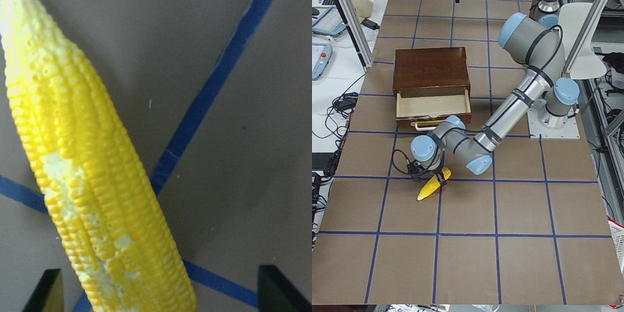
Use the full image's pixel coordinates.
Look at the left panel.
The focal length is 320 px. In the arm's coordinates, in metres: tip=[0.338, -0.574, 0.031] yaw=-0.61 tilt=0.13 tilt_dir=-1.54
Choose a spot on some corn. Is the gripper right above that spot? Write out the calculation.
Corn: at (90, 200)
Spot straight below the gripper: (157, 274)
Gap right in the image: about -0.031 m
Gap up in the image: about 0.041 m
Image right, in the arm's axes = (cos(yaw), sin(yaw)) = (cos(-0.61), sin(-0.61)) = (0.820, -0.573)
Image up, in the arm's axes = (-sin(yaw), cos(yaw)) = (0.573, 0.820)
Move = gap right * image right + gap up * image up = -0.031 * (0.820, -0.573) + 0.041 * (0.573, 0.820) = (-0.002, 0.051) m
Goal = tip + move = (0.338, -0.574) + (-0.002, 0.051) = (0.336, -0.523) m
Length of the move = sqrt((-0.002)^2 + 0.051^2) = 0.051 m
Lined up (within 0.02 m)? 0.051 >= 0.02, so no
